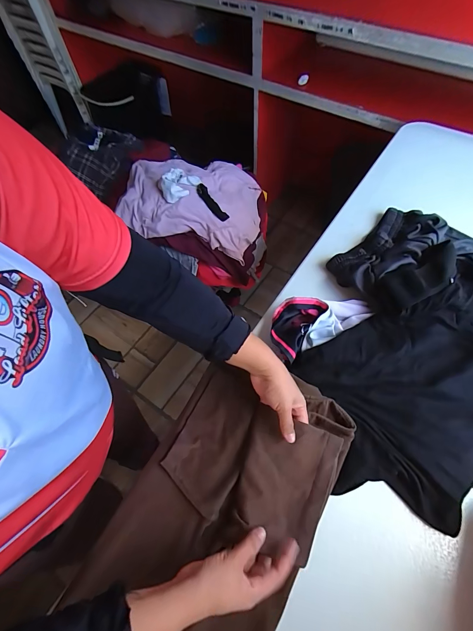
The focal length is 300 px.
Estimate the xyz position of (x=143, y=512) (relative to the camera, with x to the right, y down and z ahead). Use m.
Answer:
(-0.139, 0.293, 0.449)

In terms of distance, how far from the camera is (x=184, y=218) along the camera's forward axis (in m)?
0.953

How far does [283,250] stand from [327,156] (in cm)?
46.3

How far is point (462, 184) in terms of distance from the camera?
93.1 centimetres

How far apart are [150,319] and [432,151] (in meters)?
1.023

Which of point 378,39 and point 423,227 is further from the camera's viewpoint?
point 378,39

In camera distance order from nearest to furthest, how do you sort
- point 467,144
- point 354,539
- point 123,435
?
point 354,539, point 123,435, point 467,144

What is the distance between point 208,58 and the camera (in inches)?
46.97

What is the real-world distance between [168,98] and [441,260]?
182.4 centimetres

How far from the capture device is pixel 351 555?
45.5 cm

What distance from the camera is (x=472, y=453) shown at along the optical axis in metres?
0.470

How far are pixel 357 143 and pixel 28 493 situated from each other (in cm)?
140.9

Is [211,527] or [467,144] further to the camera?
[467,144]

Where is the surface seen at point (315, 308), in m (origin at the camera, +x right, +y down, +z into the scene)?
(0.150, -0.013, 0.573)

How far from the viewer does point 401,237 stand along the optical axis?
667 millimetres

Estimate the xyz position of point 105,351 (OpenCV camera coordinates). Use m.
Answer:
(-0.266, 0.073, 0.611)

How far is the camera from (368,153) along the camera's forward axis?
1201mm

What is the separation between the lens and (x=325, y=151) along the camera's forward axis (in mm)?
1344

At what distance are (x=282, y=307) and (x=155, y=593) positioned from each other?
441mm

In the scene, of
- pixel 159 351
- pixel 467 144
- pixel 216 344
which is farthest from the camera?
pixel 159 351

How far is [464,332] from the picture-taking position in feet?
1.761

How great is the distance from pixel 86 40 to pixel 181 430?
1.859 m
